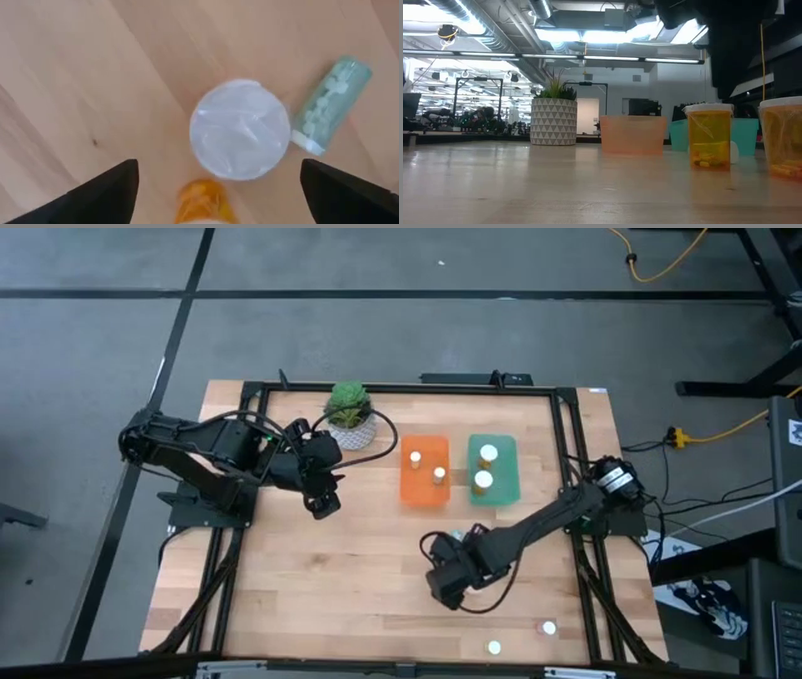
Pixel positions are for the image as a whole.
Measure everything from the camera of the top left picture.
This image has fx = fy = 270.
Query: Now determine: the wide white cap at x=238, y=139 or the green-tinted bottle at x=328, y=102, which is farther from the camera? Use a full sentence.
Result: Comparing the green-tinted bottle at x=328, y=102 and the wide white cap at x=238, y=139, the more distant object is the green-tinted bottle.
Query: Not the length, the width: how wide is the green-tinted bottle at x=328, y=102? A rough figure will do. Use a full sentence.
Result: The breadth of the green-tinted bottle at x=328, y=102 is about 25 millimetres.
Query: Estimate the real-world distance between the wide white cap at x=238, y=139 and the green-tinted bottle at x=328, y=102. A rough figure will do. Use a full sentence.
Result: Between the wide white cap at x=238, y=139 and the green-tinted bottle at x=328, y=102, the distance is 83 millimetres.
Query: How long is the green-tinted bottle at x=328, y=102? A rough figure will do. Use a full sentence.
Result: From one end to the other, the green-tinted bottle at x=328, y=102 is roughly 67 millimetres.
